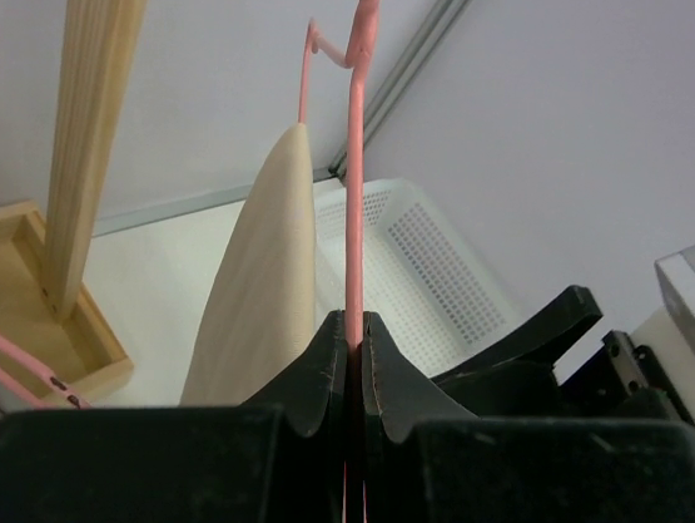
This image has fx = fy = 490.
So which is further, the point at (227, 6) or the point at (182, 208)?
(A) the point at (227, 6)
(B) the point at (182, 208)
B

For this photo, is the point at (666, 514) or the point at (659, 99) closer to the camera?
(A) the point at (659, 99)
(B) the point at (666, 514)
B

What's the distance to the point at (502, 468) from the camera position?
(A) 0.031 m
(B) 0.055 m
A

What's the z-distance of the point at (160, 348) from the camera?
(A) 1.069 m
(B) 0.597 m
(C) 0.334 m
(D) 0.186 m
B

How far apart are the point at (182, 208) and the point at (87, 149) in real space, point to point?
(A) 0.230 m
(B) 0.399 m
B

Is the point at (87, 149) less than 0.6 m from the camera?
(A) No
(B) Yes
B

